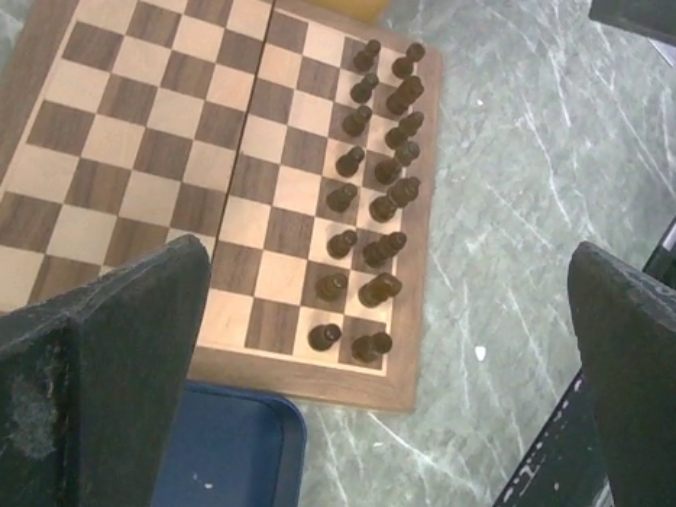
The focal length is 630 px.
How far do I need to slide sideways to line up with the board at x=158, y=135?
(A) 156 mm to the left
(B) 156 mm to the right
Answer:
(A)
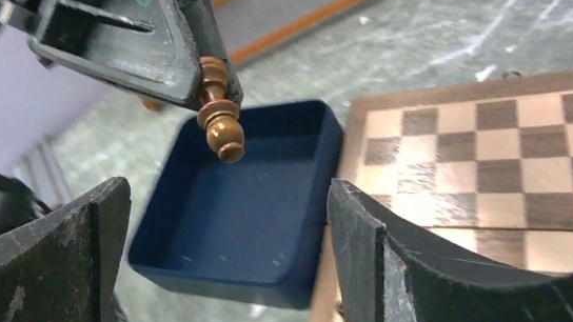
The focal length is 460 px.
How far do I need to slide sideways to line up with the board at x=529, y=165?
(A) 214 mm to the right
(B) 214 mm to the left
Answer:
(A)
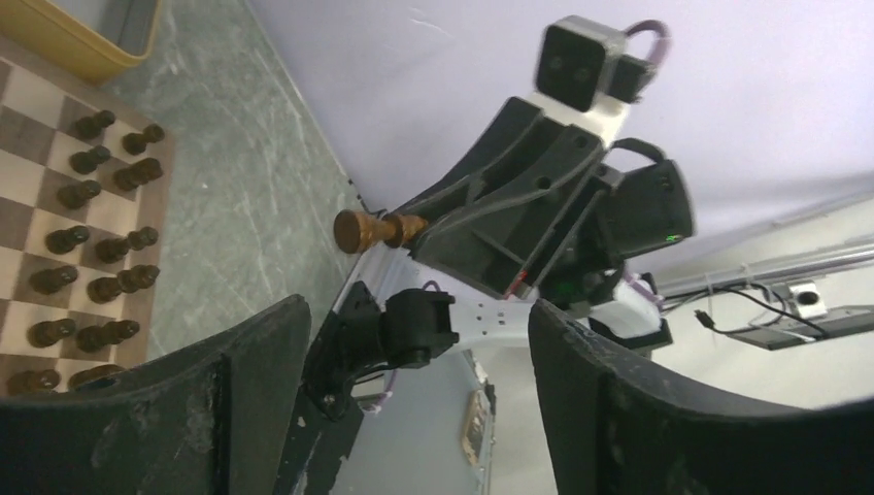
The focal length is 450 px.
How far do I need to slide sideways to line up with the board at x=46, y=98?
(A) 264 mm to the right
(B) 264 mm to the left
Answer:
(B)
